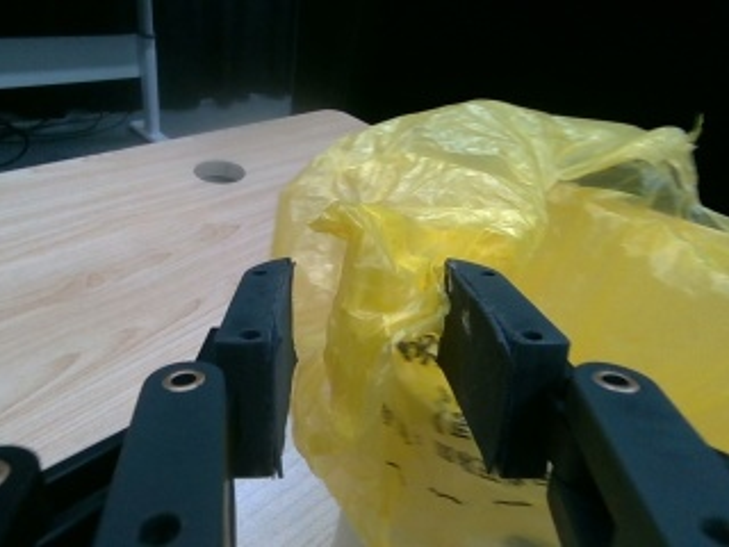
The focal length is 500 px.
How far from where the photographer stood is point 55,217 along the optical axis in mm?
367

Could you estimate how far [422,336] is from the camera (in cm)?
10.2

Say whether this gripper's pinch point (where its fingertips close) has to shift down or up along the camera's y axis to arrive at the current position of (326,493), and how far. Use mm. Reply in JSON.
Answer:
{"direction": "down", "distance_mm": 100}

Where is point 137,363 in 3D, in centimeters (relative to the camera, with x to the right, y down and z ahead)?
(-13.2, 5.2, 27.6)

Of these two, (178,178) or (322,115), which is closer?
(178,178)

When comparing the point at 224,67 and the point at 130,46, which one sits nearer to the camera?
the point at 130,46

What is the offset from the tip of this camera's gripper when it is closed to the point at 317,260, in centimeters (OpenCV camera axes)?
(-1.1, -1.1, 1.2)

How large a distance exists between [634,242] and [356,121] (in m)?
0.53

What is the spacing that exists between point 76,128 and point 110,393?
190.5 cm

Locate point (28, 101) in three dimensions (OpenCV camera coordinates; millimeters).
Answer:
(-1268, -650, 1750)

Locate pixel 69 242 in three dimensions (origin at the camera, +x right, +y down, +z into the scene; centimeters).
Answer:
(-21.8, -2.3, 34.6)

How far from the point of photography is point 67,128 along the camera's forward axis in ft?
5.81

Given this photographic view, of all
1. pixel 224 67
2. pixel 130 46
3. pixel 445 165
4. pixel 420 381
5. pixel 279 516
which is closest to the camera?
pixel 420 381

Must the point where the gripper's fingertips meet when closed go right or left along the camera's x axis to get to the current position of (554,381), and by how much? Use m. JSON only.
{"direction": "right", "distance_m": 0.029}

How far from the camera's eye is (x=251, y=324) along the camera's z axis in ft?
0.26

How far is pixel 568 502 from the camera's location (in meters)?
0.07

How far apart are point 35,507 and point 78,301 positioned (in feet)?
0.96

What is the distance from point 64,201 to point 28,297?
121 mm

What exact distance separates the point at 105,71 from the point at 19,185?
5.001ft

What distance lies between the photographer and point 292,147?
0.56 m

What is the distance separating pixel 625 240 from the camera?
0.18 metres

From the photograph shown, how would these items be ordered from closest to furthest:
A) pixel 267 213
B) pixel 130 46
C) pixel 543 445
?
pixel 543 445
pixel 267 213
pixel 130 46

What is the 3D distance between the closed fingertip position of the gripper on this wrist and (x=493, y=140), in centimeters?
8.8

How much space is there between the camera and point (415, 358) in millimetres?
104

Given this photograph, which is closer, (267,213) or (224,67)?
(267,213)

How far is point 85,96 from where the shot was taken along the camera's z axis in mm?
1860

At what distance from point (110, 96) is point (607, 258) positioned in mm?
2176
